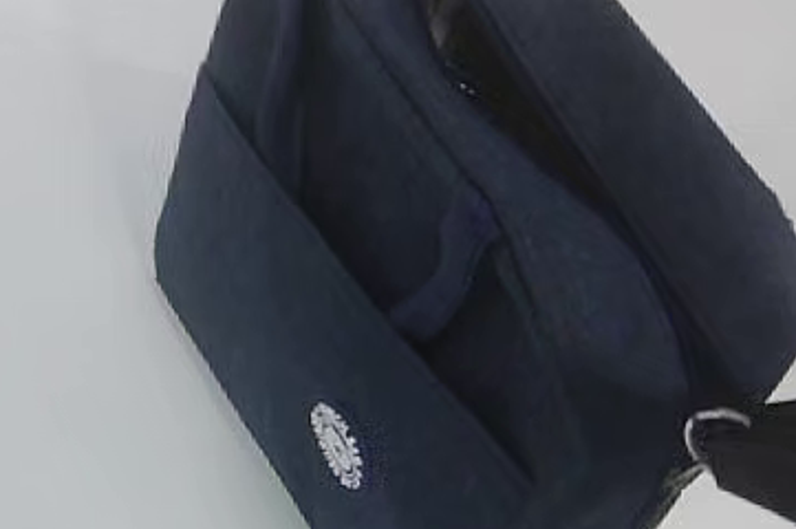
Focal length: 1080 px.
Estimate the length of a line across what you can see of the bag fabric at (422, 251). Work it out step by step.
Actual size ≈ 21.4 cm
Opposite edges: (216, 374), (688, 94)
Size in pixels = √((688 - 216)² + (374 - 94)²) = 549 px
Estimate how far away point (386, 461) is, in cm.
35.7
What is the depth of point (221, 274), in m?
0.414
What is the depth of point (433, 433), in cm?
33.6
